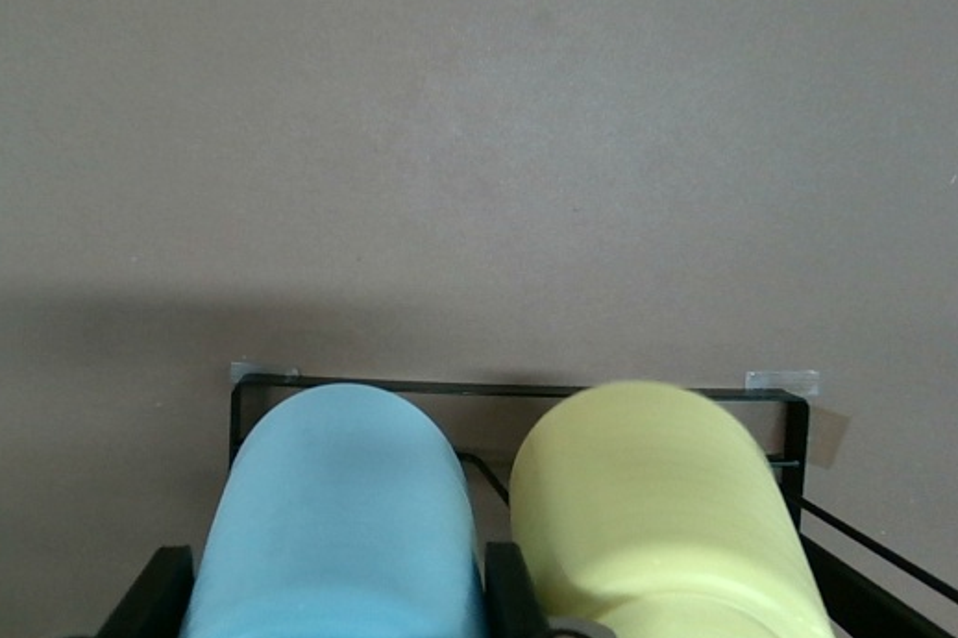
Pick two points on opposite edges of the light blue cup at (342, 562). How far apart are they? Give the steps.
Physical size ≈ 5.3 cm
Edge pixels: (202, 562), (476, 562)
Size in the image = 476 − 202 = 274 px
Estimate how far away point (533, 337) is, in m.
0.290
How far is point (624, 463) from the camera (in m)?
0.183
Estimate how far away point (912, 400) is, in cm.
29.8
